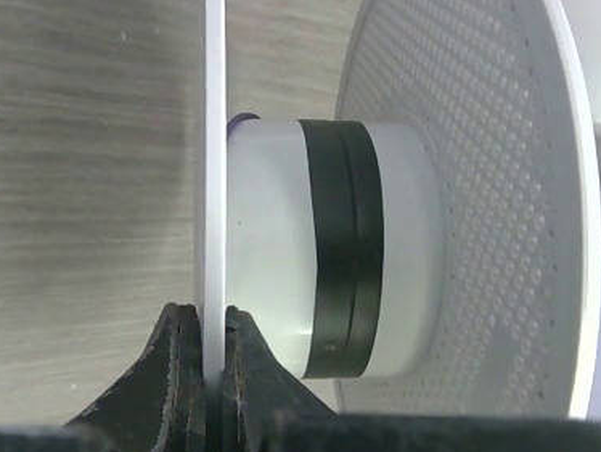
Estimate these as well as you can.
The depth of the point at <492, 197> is 15.4 cm.
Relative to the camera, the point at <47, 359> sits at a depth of 31.3 cm.
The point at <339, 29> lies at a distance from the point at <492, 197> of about 27.5 cm.
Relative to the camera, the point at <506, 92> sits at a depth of 14.9 cm.
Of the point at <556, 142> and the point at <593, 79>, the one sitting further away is the point at <593, 79>.
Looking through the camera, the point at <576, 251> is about 12.7 cm away.
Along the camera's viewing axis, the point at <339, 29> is 40.3 cm out.
